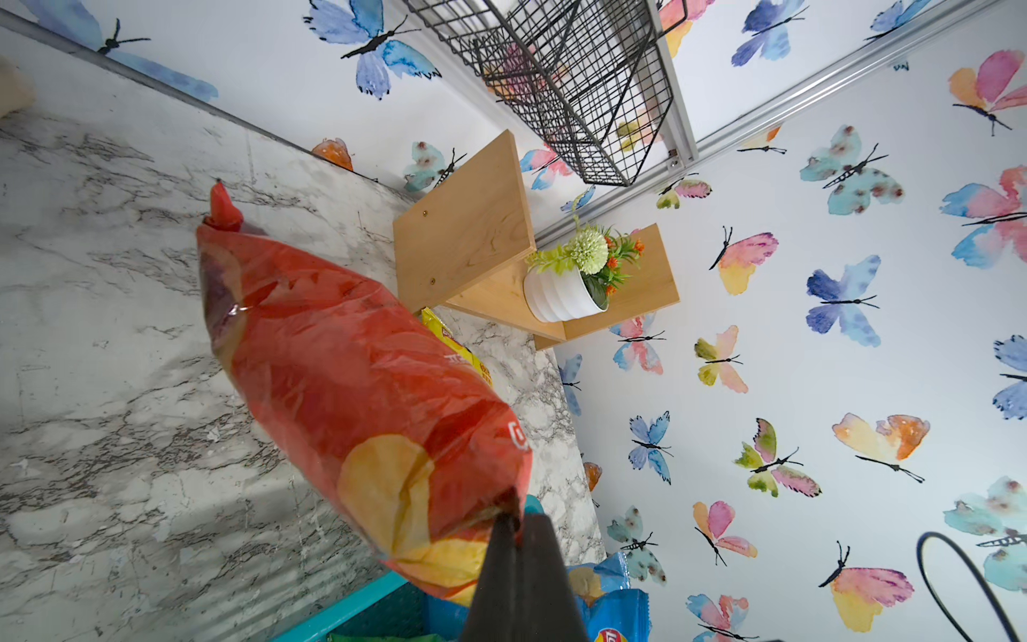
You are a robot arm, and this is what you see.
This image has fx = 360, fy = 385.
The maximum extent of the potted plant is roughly 21.1 centimetres.
